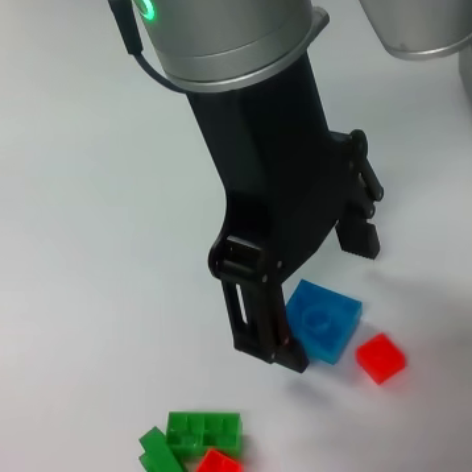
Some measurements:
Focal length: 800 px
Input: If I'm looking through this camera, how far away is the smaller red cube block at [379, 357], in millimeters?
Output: ~353 millimeters
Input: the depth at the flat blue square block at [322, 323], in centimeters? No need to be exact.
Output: ~37 centimeters
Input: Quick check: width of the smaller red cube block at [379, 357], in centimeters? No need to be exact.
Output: ~2 centimeters
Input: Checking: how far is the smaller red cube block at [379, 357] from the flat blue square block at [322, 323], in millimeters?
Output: ~30 millimeters
